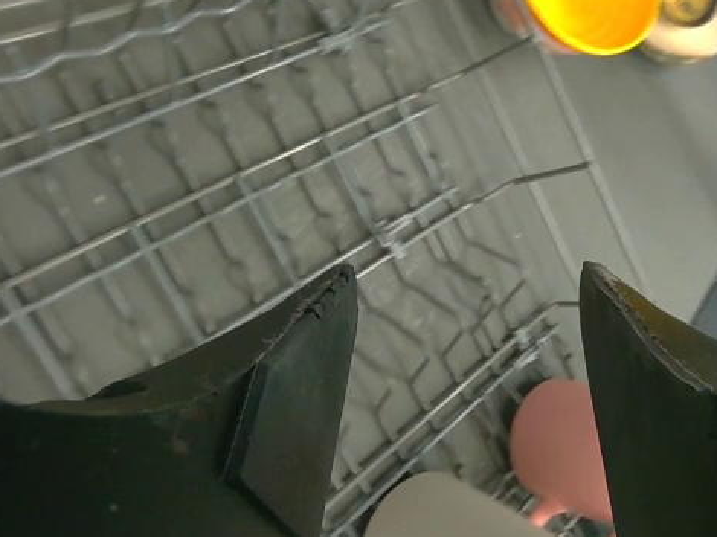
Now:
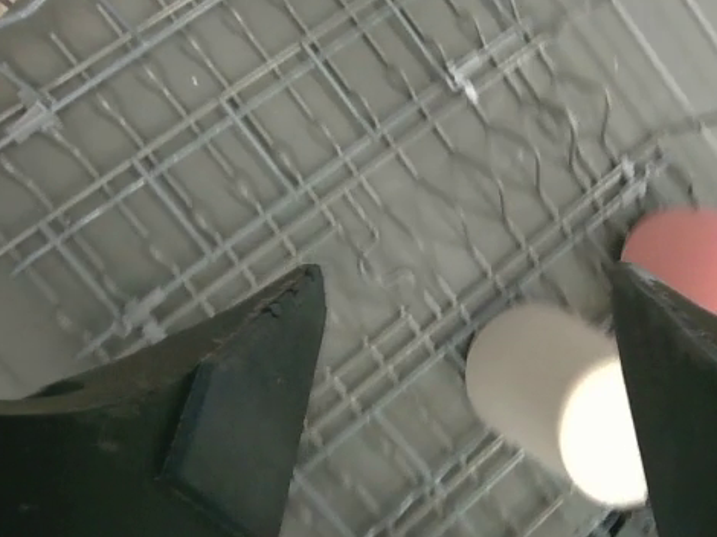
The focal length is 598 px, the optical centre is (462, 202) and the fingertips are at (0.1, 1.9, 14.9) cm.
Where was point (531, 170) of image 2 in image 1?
[439, 331]
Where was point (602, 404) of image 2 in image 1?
out of view
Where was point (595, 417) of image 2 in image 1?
out of view
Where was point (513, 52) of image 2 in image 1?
[435, 215]
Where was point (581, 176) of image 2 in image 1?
[482, 341]
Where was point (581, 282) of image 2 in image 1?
[475, 450]
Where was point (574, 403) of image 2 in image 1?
out of view
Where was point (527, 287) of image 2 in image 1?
[425, 455]
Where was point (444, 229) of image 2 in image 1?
[354, 388]
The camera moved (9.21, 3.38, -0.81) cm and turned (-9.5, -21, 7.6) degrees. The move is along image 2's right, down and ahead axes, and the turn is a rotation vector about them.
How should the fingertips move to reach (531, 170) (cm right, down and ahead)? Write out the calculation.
Same point in image 1: (439, 331)
Lens distortion: small
Corrected for the turn = (439, 331) rotated by (9.5, 21, -7.6) degrees = (675, 221)
Shift in x = 675 - 531 = 144 px
Pixels from centre = 675 - 462 = 213 px
Depth = (focal length × move right - pixels from centre × move ahead) / shift = (598 × 9.21 - 213 × (-0.81)) / 144 = (5507.58 - (-172.53)) / 144 = 5680.11 / 144 = 39.4 cm
Right of the camera = (x - centre x) × depth / focal length = (531 - 462) × 39.4 / 598 = 4.5 cm
Down from the camera = (y - centre y) × depth / focal length = (170 - 202) × 39.4 / 598 = -2.1 cm
From the fingertips = (right, down, depth) - fingertips = (4.5, -2.1, 39.4) - (0.1, 1.9, 14.9) = (4.4, -4.0, 24.5) cm
Between the fingers? no
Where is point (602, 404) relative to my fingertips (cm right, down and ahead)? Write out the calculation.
Same point in image 1: out of view, so can't triangulate
Estimated depth ≈ 24.9 cm
Right of the camera = (x - centre x) × depth / focal length = (602 - 462) × 24.9 / 598 = 5.8 cm
Down from the camera = (y - centre y) × depth / focal length = (404 - 202) × 24.9 / 598 = 8.4 cm
From the fingertips = (right, down, depth) - fingertips = (5.8, 8.4, 24.9) - (0.1, 1.9, 14.9) = (5.7, 6.5, 10.0) cm
Between the fingers? no
